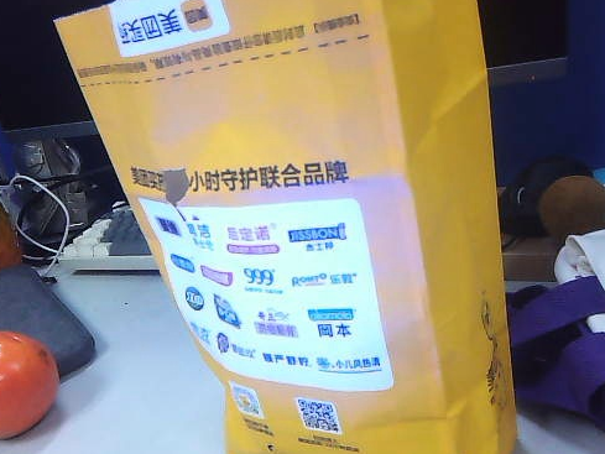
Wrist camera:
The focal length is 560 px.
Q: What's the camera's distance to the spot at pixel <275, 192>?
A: 206 millimetres
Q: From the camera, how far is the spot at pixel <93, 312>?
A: 599 millimetres
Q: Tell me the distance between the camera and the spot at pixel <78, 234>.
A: 751 millimetres
